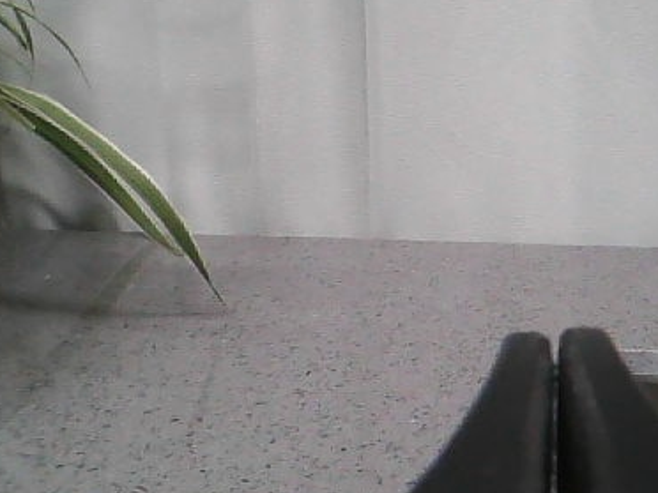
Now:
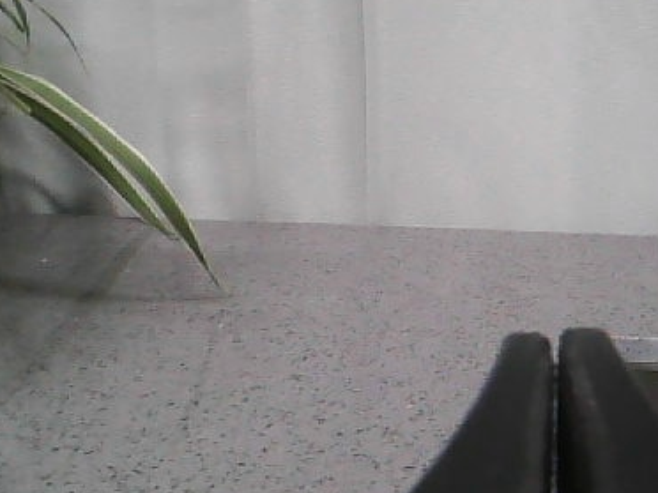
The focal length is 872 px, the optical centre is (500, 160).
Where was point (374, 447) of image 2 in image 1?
[377, 463]
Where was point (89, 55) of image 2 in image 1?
[92, 71]
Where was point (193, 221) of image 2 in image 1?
[196, 236]
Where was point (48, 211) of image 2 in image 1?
[52, 227]
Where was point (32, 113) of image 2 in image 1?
[36, 130]
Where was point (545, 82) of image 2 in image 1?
[546, 94]
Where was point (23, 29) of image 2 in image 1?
[27, 45]
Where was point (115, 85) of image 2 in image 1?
[118, 101]
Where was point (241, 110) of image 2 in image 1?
[243, 125]
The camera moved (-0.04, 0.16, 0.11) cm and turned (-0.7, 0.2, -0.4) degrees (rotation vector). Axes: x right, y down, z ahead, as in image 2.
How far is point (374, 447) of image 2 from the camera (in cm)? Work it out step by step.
Same point in image 1: (377, 463)
Lens distortion: small
With the camera's turn undone = (377, 463) rotated by (0.7, -0.2, 0.4) degrees = (372, 450)
Disparity in y = 450 - 447 = 3 px, too small to triangulate
Depth by eye: about 35.5 cm
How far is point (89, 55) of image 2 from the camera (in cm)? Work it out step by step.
Same point in image 1: (92, 71)
Lens distortion: small
With the camera's turn undone = (92, 71) rotated by (0.7, -0.2, 0.4) degrees = (88, 57)
Disparity in y = 57 - 55 = 2 px, too small to triangulate
Depth by eye: about 61.6 cm
